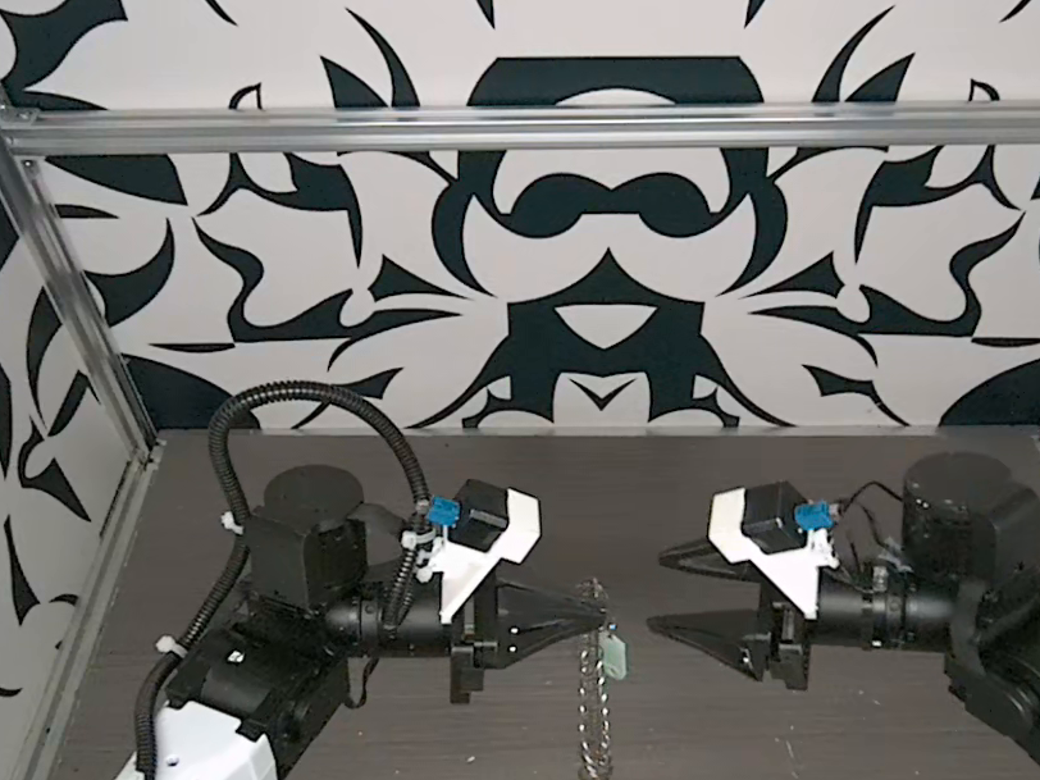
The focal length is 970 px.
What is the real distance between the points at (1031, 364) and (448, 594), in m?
0.913
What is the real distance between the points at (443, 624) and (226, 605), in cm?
13.0
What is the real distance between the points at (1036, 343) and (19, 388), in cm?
116.0
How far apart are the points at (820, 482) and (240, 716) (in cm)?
88.5
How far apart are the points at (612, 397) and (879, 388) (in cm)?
33.9
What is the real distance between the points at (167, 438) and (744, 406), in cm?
74.5
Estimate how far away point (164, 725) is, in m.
0.520
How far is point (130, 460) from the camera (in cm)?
126.4
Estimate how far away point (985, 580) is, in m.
0.518
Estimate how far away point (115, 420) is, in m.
1.212
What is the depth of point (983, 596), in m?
0.515
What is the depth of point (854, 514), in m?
0.565
